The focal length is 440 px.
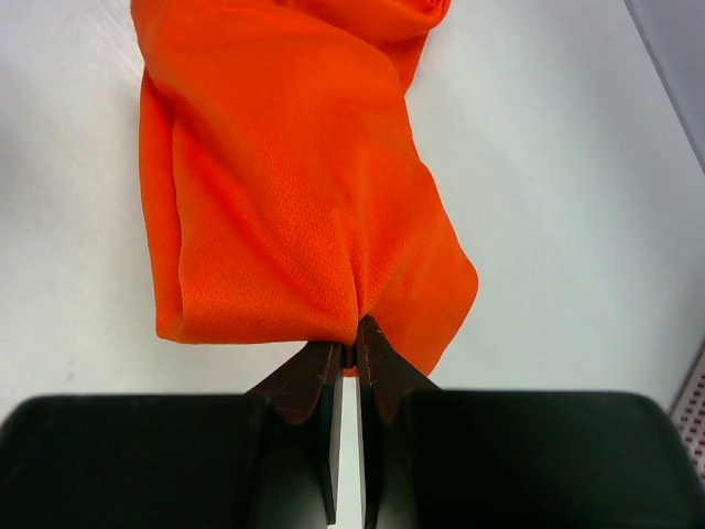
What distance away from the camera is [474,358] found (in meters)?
0.360

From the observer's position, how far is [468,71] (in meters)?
0.357

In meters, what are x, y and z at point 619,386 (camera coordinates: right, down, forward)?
(0.271, 0.124, 0.429)

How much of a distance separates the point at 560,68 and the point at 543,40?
30 millimetres

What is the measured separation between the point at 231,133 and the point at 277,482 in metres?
0.126

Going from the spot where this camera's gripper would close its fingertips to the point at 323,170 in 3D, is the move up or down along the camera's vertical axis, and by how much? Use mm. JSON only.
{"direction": "up", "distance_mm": 52}

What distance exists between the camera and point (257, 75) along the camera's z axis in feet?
0.544

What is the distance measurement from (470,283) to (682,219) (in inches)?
16.50

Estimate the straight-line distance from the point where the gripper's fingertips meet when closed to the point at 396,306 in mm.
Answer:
19

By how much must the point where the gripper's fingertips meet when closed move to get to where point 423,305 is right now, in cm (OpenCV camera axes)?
(2.9, -0.4, 2.1)

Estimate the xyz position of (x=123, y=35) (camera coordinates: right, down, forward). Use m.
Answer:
(-0.136, -0.137, 0.259)

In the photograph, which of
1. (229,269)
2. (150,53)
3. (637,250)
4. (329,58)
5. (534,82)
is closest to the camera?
(229,269)

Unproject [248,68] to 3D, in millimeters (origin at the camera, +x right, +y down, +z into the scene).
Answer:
(-39, -75, 167)

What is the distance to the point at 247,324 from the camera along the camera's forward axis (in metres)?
0.119

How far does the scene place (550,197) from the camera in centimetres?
39.3

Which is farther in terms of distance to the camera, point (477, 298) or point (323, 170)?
point (477, 298)

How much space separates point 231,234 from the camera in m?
0.133

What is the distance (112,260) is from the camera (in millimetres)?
258

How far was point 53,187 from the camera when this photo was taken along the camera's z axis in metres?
0.245

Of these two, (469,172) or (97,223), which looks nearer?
(97,223)

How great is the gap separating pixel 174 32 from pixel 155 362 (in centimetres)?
18.7

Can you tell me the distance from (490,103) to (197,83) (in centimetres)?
28.2

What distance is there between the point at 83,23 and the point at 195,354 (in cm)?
20.8

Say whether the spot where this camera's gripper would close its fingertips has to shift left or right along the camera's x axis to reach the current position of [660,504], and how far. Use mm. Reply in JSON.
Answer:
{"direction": "right", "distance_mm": 20}

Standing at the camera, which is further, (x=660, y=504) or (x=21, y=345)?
(x=21, y=345)

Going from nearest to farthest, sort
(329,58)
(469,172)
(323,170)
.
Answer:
(323,170)
(329,58)
(469,172)

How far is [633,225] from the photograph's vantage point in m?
0.438
